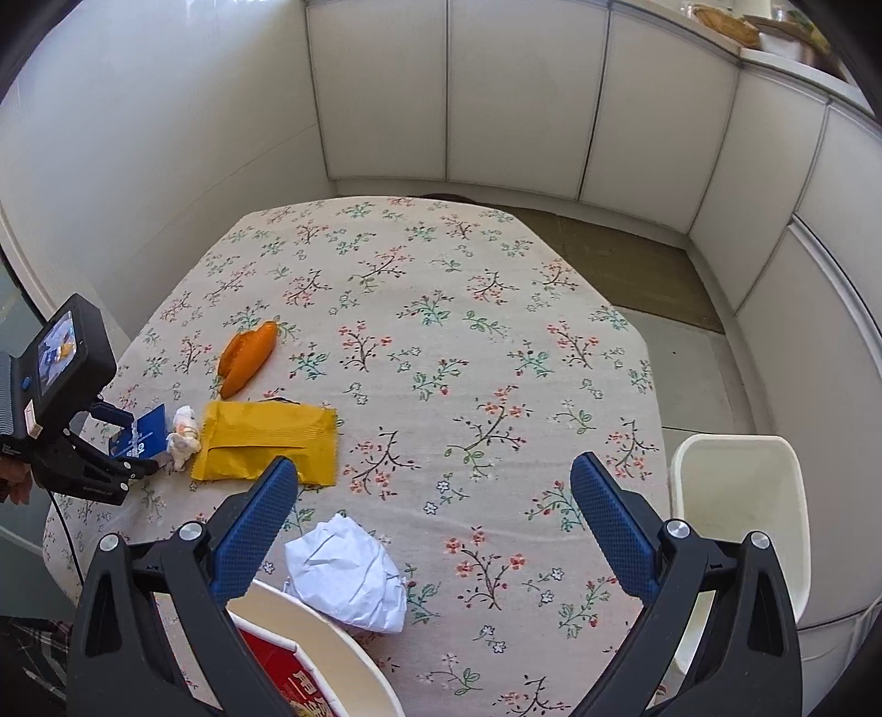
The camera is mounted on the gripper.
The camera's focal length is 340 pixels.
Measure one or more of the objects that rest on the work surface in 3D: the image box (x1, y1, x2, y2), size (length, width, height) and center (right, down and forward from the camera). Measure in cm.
- crumpled white paper: [283, 514, 406, 633]; [7.0, 5.4, 6.3]; [-4.7, 12.3, 16.3] cm
- orange plastic object: [218, 321, 278, 399]; [8.2, 4.1, 2.1]; [-18.4, -0.1, 28.2] cm

